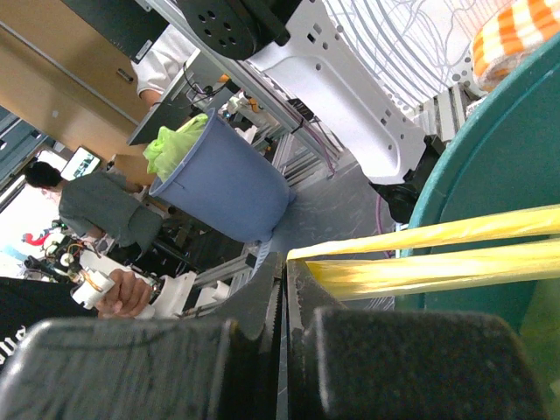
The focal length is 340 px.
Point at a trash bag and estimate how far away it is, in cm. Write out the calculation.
Position in the image: (164, 153)
Opposite edges: (159, 130), (187, 151)
Span in pixels = sqrt((187 - 159)**2 + (151 - 130)**2) = 35 px
Real span ~ 7.2 cm
Depth = focal length * real span / span in pixels = 340 * 7.2 / 35 = 69.9 cm
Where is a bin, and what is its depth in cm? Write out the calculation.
Position in the image: (224, 184)
Opposite edges: (202, 222), (256, 152)
Span in pixels = sqrt((256 - 202)**2 + (222 - 152)**2) = 88 px
Real span ~ 20.9 cm
Depth = focal length * real span / span in pixels = 340 * 20.9 / 88 = 80.7 cm
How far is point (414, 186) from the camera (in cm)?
37.7
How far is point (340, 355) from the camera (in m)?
0.031
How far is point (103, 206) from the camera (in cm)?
273.0
